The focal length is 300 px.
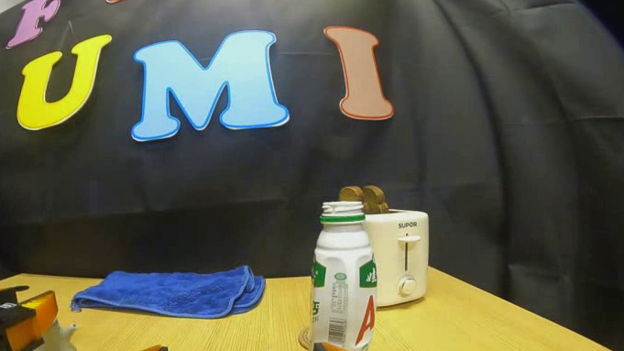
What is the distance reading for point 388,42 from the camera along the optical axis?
74.8 cm

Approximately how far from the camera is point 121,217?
53.8 centimetres

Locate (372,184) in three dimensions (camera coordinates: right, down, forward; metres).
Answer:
(0.143, 0.021, 0.681)

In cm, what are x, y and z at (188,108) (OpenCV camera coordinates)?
(-25.6, -17.3, 58.2)

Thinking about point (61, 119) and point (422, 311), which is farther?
point (61, 119)

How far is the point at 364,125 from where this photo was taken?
2.271ft

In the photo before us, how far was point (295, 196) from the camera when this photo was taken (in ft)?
2.06

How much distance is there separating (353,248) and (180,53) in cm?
64.0

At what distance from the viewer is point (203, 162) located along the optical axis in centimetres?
58.4

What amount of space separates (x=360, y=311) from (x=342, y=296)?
23 millimetres

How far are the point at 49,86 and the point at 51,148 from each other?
221 mm

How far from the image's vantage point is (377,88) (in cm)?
71.4

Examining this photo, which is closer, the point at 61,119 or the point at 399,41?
the point at 61,119

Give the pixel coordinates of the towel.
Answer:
(170,293)

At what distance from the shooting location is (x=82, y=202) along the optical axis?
51.8 centimetres

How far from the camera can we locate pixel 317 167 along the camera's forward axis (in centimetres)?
64.9

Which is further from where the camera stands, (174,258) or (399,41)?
(399,41)

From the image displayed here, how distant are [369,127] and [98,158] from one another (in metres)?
0.64
